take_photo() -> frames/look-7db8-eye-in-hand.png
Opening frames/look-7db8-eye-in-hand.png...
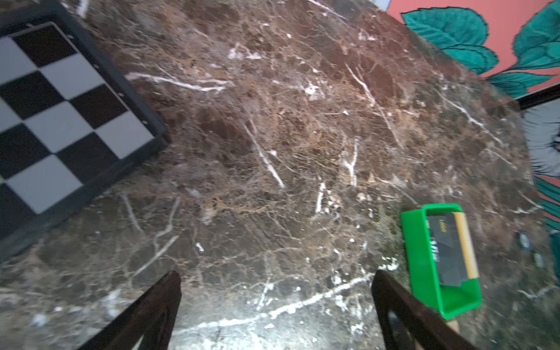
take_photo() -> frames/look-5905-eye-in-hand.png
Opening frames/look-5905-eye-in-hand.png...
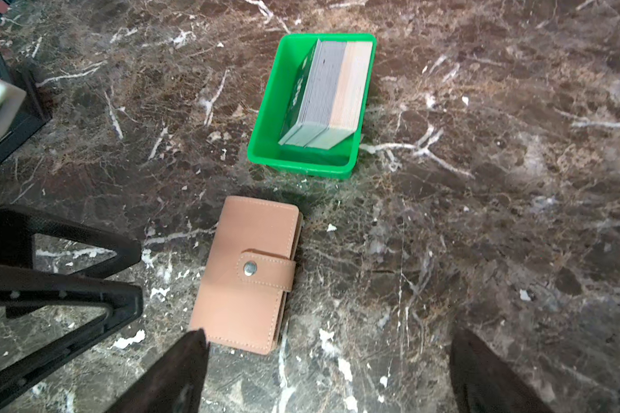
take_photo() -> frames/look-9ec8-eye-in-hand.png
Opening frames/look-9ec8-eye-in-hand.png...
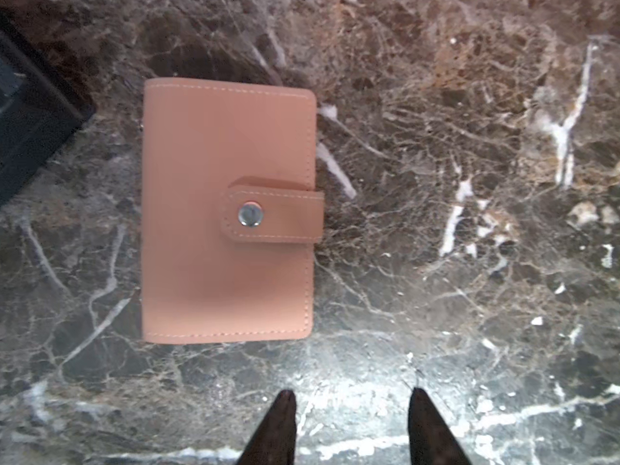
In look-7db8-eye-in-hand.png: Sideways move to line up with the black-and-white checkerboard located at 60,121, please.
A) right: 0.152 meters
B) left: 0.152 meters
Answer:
B
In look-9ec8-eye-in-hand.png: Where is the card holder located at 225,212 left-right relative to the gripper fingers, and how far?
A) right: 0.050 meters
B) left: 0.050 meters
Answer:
B
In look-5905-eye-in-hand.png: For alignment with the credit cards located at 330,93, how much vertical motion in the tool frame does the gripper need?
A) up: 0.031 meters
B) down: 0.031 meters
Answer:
A
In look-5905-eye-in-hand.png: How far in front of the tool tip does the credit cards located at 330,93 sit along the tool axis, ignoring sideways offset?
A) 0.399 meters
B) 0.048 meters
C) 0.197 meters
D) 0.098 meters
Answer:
C
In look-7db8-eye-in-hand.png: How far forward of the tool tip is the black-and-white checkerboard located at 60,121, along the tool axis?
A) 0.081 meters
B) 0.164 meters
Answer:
A
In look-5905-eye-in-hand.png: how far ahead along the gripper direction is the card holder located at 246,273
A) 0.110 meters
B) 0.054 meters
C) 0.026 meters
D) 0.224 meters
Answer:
A
